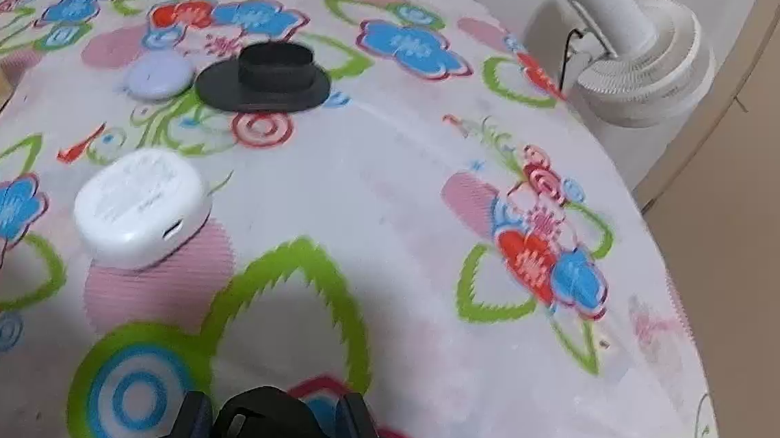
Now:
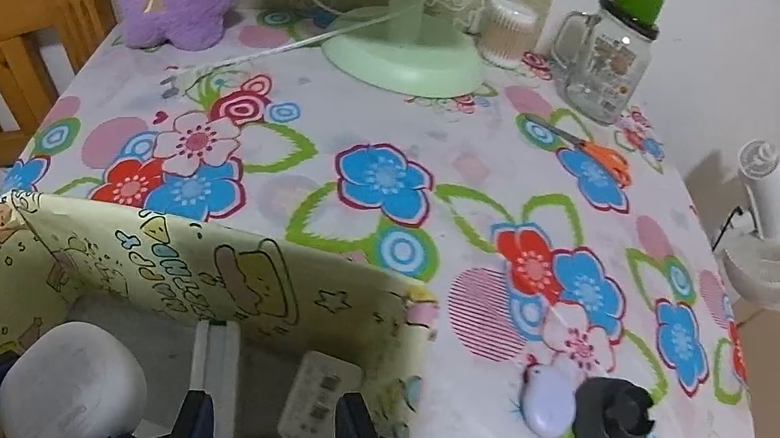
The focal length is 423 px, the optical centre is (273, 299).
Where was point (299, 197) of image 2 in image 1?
[6, 36]
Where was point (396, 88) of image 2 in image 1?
out of view
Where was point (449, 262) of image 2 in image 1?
[99, 30]
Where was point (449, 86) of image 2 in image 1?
out of view
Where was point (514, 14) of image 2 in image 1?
out of view
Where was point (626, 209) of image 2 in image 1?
out of view
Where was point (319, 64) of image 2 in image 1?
out of view
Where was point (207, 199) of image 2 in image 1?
out of view
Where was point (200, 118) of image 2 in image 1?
out of view
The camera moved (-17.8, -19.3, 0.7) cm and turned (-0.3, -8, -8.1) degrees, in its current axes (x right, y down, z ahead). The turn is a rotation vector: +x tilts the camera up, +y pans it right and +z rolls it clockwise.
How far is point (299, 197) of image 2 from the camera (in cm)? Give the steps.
Same point in image 1: (6, 36)
Lens distortion: too large to triangulate
Depth ≈ 28.2 cm
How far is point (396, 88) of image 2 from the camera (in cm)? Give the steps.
Same point in image 1: out of view, so can't triangulate
Depth ≈ 33.6 cm
